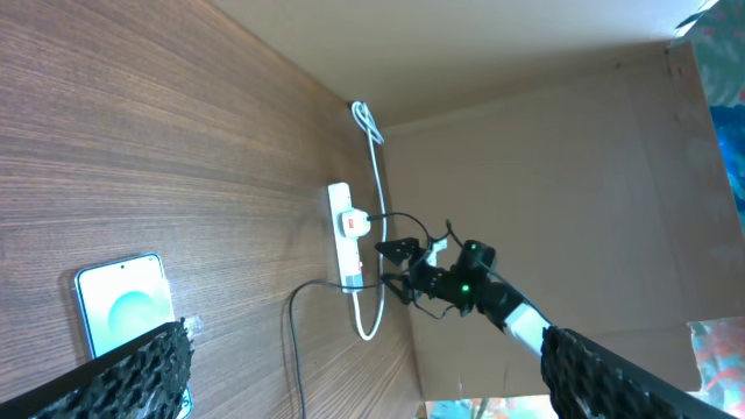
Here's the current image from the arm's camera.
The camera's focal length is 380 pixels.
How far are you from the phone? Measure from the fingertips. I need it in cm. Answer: 28.0
